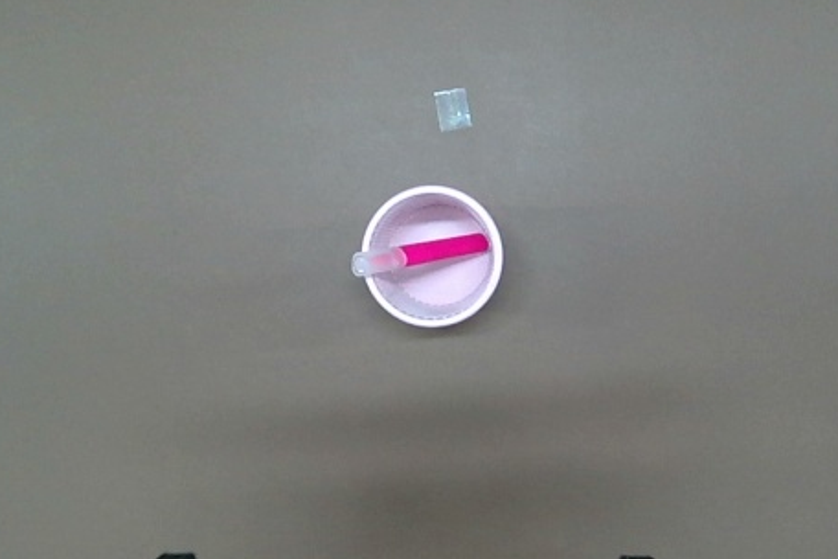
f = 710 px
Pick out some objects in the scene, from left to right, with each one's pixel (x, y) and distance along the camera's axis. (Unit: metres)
- pink marker: [412, 254]; 0.485 m
- white plastic cup: [443, 293]; 0.544 m
- clear tape piece: [452, 109]; 0.537 m

